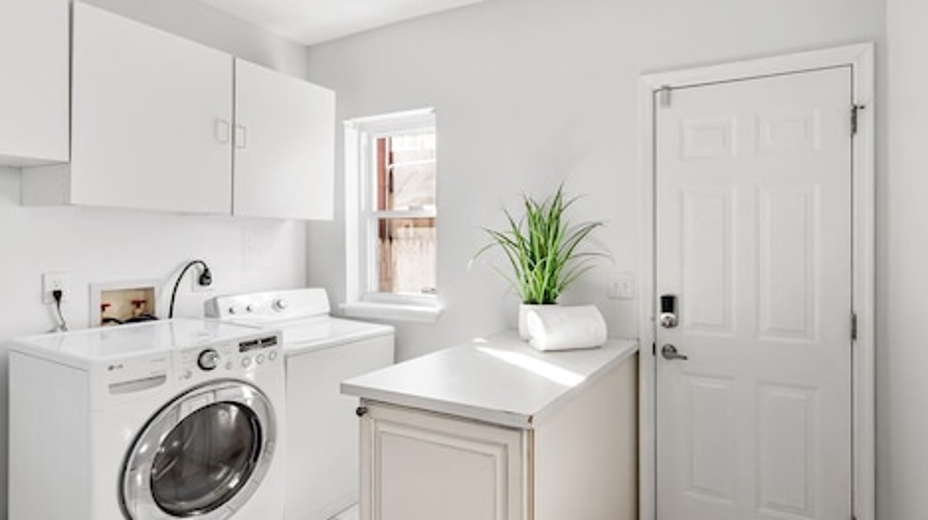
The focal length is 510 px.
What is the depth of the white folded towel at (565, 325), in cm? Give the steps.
Edge pixels: (524, 329), (607, 327)
Physical size ≈ 33.9 cm
Apparent size = √((607 − 524)² + (329 − 327)²) = 83 px
Depth = focal length × physical size ÷ apparent size = 510 × 33.9 ÷ 83 = 208.3 cm
